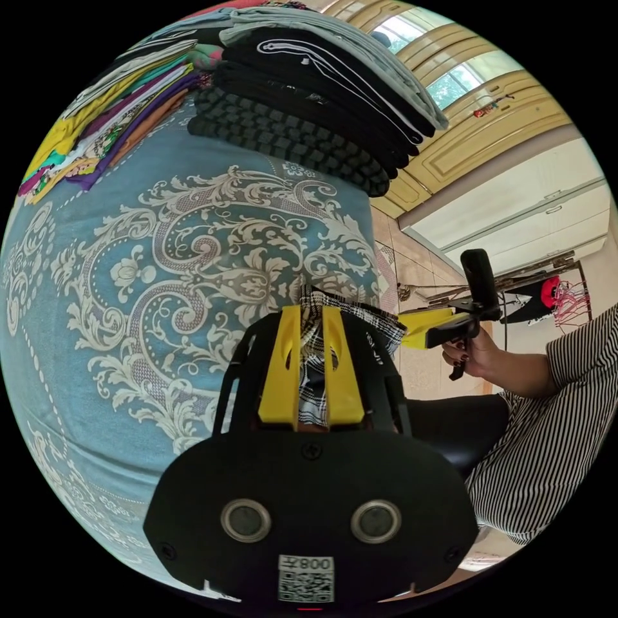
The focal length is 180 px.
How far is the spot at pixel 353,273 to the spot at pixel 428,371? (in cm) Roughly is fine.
roughly 160 cm
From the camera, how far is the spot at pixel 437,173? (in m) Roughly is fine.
roughly 1.01 m
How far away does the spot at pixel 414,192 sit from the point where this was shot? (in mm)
roughly 1270 mm
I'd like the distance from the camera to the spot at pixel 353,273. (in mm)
roughly 296 mm
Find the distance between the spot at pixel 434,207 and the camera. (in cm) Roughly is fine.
roughly 130 cm
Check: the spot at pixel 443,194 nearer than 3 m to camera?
yes
